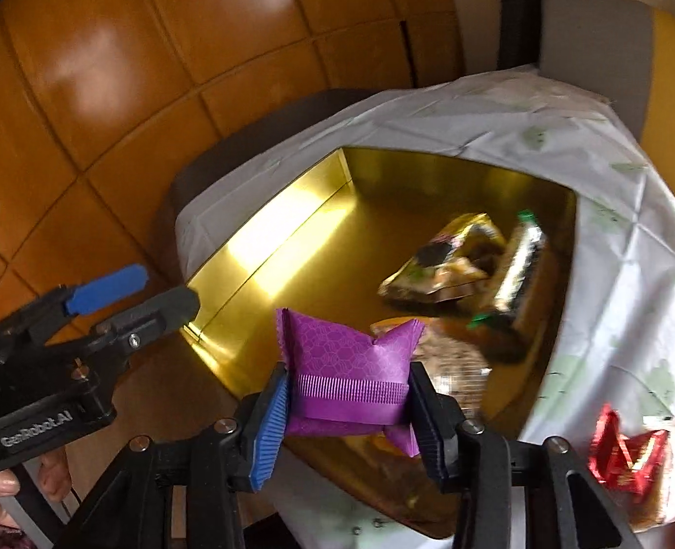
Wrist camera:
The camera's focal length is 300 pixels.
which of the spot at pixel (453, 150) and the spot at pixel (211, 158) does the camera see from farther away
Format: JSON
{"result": "spot at pixel (211, 158)"}
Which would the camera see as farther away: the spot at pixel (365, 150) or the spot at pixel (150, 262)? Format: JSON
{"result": "spot at pixel (150, 262)"}
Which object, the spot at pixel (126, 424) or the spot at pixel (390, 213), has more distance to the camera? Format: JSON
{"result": "spot at pixel (126, 424)"}
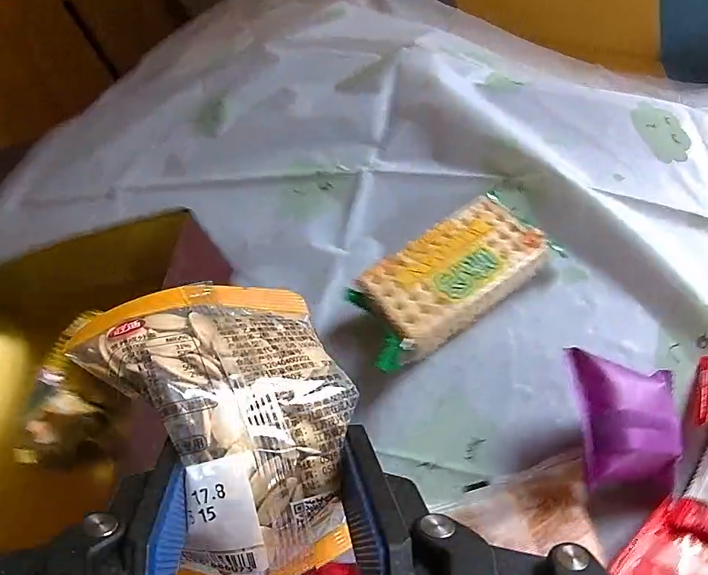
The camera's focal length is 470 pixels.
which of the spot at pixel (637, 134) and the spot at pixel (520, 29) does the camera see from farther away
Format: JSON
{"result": "spot at pixel (520, 29)"}
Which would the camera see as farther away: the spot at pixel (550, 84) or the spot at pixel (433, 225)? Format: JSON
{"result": "spot at pixel (550, 84)"}
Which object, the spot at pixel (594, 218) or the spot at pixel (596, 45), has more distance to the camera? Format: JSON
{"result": "spot at pixel (596, 45)"}
